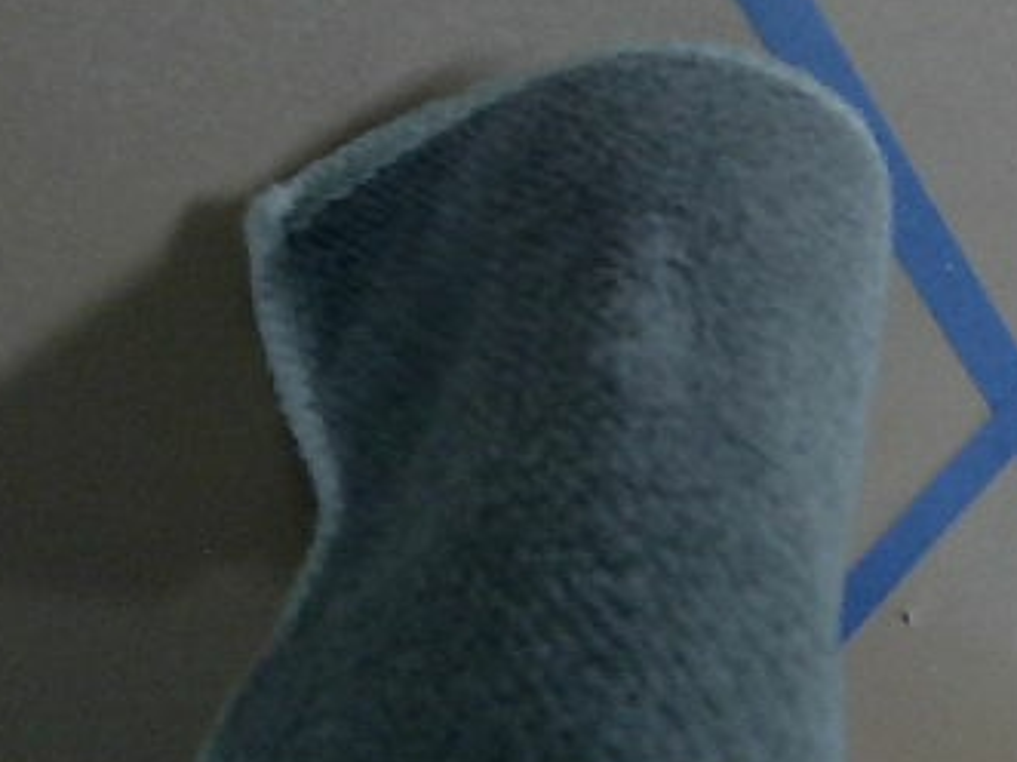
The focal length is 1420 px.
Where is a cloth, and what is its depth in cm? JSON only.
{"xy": [530, 751], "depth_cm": 12.7}
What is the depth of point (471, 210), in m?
0.161
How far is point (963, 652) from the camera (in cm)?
24.6
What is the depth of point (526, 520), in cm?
13.8
